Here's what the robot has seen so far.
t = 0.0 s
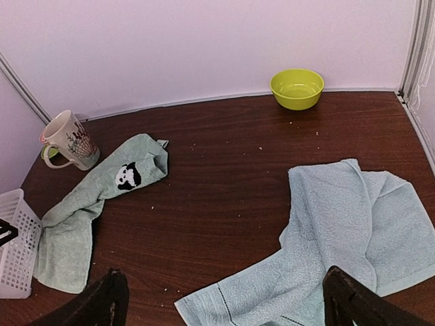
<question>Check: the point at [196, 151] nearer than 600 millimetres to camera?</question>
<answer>Yes.</answer>
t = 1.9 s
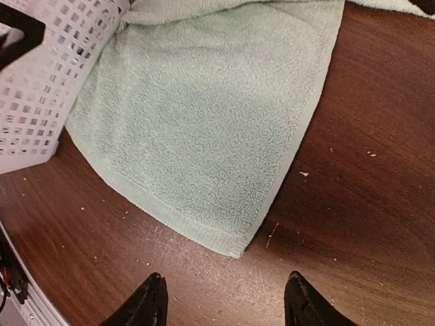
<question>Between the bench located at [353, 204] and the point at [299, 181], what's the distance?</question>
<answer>Around 39 millimetres, point to point.</answer>
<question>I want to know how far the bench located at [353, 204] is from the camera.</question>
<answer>Maybe 127 millimetres.</answer>
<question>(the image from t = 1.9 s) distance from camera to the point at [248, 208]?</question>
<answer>Somewhere near 143 millimetres.</answer>
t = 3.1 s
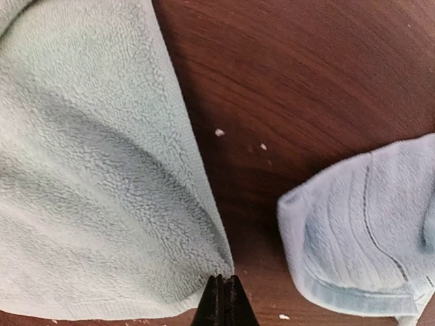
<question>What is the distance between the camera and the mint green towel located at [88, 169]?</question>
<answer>The camera is 78 millimetres from the mint green towel located at [88, 169].</answer>
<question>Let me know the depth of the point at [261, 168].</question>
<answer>The camera is 107 millimetres from the point at [261, 168].</answer>
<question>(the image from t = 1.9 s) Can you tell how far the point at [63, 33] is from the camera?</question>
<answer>127 millimetres from the camera.</answer>
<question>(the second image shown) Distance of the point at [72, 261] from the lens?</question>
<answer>Roughly 192 millimetres from the viewpoint.</answer>
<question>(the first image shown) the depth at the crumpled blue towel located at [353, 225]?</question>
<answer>The camera is 260 millimetres from the crumpled blue towel located at [353, 225].</answer>
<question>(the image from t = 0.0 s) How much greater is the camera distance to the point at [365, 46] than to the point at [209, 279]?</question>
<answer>Estimated 89 millimetres.</answer>
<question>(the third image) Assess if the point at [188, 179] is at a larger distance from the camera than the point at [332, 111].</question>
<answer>No.</answer>
